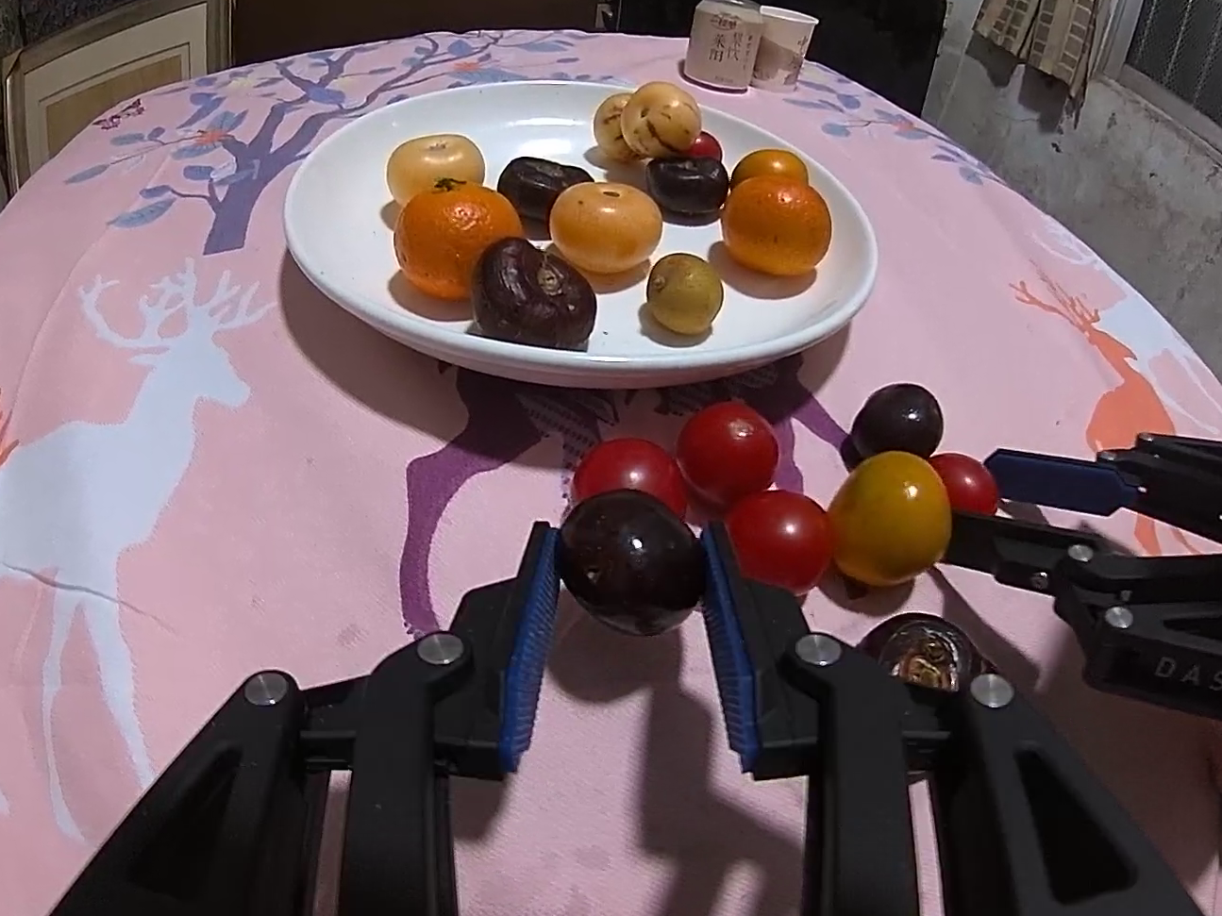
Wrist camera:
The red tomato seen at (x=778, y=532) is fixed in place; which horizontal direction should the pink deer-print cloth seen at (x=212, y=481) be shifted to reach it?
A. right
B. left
A

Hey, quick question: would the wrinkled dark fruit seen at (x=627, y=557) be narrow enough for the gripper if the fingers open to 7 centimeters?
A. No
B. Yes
B

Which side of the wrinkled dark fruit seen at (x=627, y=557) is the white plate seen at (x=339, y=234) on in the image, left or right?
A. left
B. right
A

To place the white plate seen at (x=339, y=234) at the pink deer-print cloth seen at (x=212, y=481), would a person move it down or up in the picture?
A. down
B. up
A

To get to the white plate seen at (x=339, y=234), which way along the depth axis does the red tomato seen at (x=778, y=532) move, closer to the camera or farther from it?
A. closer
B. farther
B

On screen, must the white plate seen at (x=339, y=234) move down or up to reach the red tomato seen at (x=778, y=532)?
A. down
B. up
A

